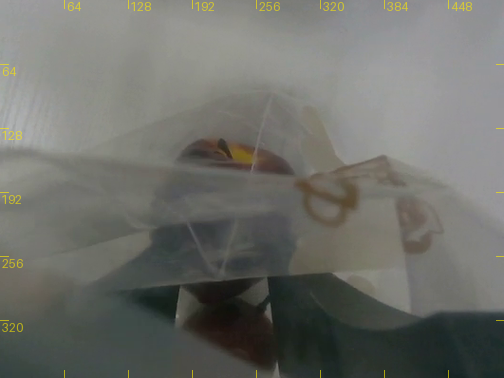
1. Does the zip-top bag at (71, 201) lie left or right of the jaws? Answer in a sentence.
Relative to my fingers, the zip-top bag at (71, 201) is on my left.
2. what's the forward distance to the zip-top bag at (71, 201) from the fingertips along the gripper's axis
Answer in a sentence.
In the pointing direction, the distance still to close between the jaws and the zip-top bag at (71, 201) is 5.7 cm.
